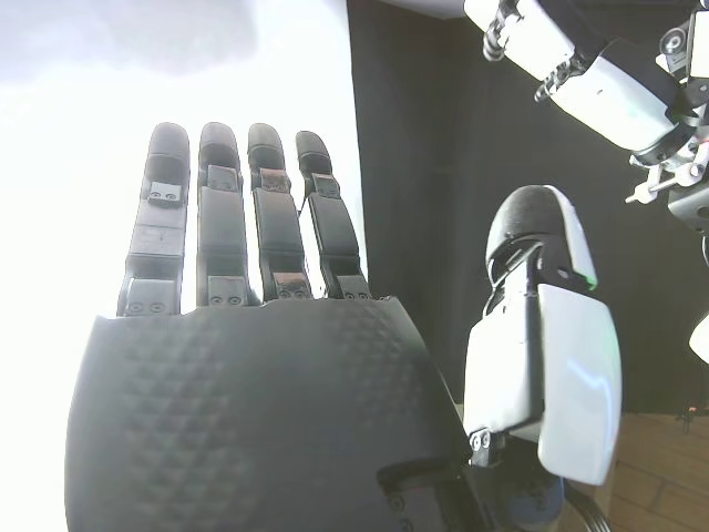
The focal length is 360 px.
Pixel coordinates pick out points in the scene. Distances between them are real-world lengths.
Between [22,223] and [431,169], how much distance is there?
2.358 ft

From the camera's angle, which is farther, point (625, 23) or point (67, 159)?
point (625, 23)

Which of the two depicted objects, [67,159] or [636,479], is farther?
[636,479]

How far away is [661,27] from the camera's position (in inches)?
21.16

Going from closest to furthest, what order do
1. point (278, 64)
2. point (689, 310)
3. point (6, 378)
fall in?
1. point (6, 378)
2. point (278, 64)
3. point (689, 310)

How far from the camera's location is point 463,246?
2.779 feet

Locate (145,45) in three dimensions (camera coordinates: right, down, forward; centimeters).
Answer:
(-23.4, -26.7, 37.4)

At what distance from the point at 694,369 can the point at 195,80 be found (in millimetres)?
1151

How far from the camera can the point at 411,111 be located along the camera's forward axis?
715 mm

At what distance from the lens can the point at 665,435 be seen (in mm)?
896

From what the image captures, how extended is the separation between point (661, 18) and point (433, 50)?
389 mm

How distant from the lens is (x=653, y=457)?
915mm

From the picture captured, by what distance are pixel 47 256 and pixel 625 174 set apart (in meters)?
0.969

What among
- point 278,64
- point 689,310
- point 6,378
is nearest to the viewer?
point 6,378

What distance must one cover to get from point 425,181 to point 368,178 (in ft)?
0.584

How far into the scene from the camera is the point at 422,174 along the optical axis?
0.790m

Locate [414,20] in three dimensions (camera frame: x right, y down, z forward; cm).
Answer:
(11.0, -50.0, 64.4)

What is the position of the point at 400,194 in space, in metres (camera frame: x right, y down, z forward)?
(0.096, -0.199, 0.771)

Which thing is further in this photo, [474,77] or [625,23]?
[474,77]

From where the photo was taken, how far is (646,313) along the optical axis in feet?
2.580

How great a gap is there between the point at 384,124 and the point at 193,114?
37.9 centimetres

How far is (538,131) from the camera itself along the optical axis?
0.729 m

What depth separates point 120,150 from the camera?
0.376 meters
